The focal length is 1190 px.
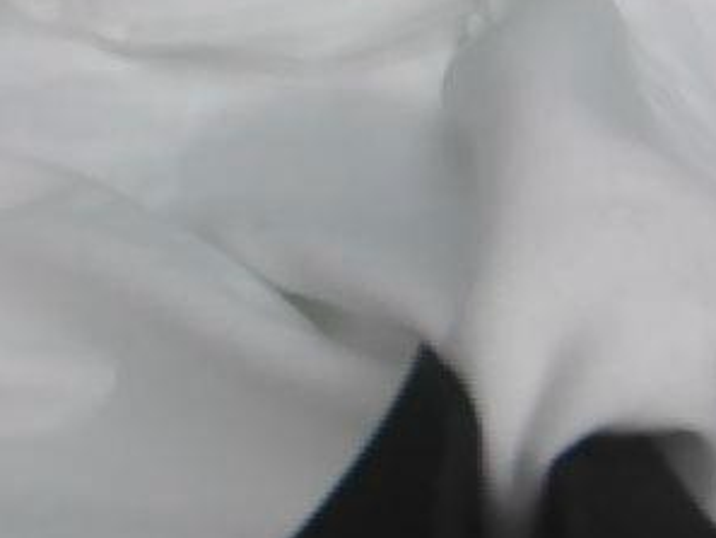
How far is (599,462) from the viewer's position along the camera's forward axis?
0.307 ft

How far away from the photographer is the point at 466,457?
0.10 meters

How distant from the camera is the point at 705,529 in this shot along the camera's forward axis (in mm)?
85

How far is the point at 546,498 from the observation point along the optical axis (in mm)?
94

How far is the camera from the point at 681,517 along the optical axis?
87 mm

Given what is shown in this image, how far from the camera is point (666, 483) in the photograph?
91 mm

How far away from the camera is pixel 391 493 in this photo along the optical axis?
91 millimetres

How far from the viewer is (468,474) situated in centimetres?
9.6

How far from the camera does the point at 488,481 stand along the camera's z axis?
0.10 metres
